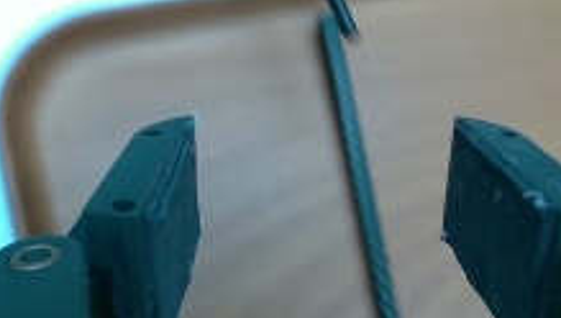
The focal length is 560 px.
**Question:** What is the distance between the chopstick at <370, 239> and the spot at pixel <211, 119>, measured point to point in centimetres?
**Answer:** 5.9 cm

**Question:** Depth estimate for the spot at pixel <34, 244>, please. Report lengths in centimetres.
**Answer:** 7.6 cm

